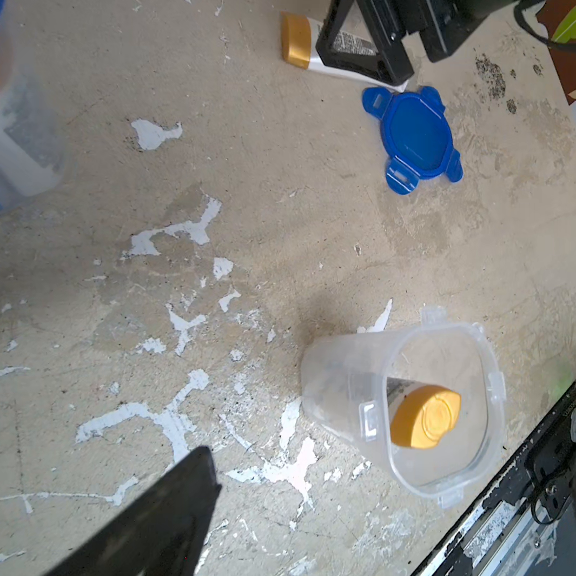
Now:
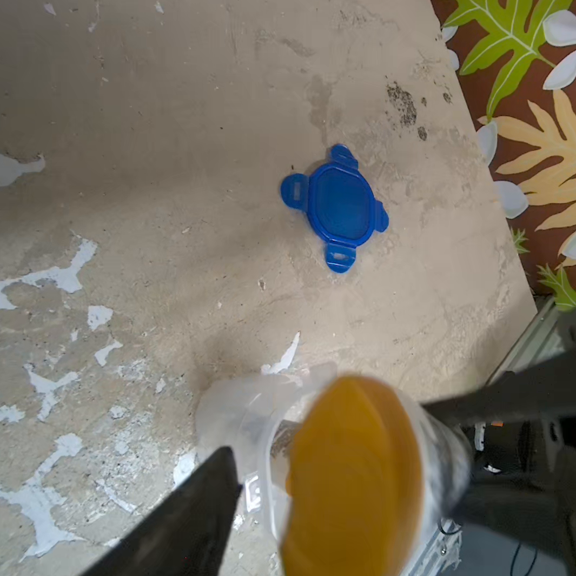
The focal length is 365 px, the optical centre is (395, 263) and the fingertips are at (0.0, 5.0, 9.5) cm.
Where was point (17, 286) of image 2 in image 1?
[161, 235]
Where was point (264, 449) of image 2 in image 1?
[380, 390]
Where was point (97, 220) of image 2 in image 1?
[221, 182]
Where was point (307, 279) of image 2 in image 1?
[399, 247]
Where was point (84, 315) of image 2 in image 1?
[211, 265]
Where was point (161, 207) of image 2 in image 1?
[272, 173]
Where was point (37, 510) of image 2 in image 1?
[174, 433]
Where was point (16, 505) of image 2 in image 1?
[159, 426]
